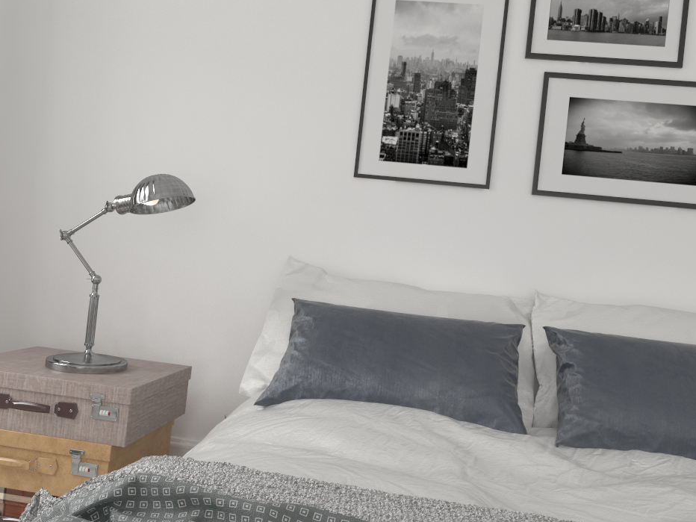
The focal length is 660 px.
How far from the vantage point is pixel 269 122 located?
2757 mm

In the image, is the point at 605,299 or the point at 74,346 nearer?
the point at 605,299

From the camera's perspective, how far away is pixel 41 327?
2.88m

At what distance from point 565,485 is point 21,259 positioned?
2398mm

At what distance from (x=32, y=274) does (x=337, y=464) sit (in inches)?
76.9

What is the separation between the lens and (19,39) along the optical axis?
292 centimetres

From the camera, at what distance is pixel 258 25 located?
9.10ft

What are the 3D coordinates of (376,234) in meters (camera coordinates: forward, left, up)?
(2.69, -0.11, 0.11)

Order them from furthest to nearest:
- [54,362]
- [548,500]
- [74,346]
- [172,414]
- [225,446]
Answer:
[74,346] → [172,414] → [54,362] → [225,446] → [548,500]

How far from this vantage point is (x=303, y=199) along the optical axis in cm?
273

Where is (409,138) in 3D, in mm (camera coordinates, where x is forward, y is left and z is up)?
(2672, -249, 495)

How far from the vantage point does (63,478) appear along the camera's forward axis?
6.87 feet

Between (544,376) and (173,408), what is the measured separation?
1.33 m

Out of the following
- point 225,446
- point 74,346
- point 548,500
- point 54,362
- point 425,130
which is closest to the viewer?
point 548,500

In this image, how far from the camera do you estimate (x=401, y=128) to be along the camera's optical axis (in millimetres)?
2677

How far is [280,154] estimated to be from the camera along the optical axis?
2.75 meters

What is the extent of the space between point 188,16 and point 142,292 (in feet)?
3.89

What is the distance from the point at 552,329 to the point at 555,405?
0.82ft

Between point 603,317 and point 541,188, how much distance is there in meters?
0.58

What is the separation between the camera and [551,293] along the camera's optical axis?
2.60 meters

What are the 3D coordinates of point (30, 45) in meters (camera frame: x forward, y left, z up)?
(2.91, 1.39, 0.95)

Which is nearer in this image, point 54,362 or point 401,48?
point 54,362
